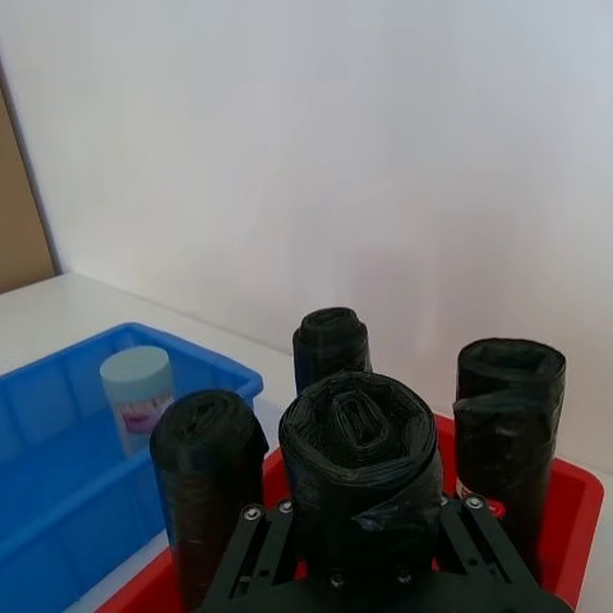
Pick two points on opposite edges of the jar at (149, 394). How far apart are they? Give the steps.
Physical size: about 4.5 cm
Edge pixels: (112, 407), (172, 387)
Size in the image = sqrt((172 - 112)^2 + (407 - 387)^2) = 63 px
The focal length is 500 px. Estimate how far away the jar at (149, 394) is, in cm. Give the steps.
Depth = focal length * physical size / size in the image = 500 * 4.5 / 63 = 35.7 cm
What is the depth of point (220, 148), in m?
0.496
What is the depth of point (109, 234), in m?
0.672
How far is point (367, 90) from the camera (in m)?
0.384
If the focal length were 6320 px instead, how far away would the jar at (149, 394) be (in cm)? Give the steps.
Depth = focal length * physical size / size in the image = 6320 * 4.5 / 63 = 451.4 cm
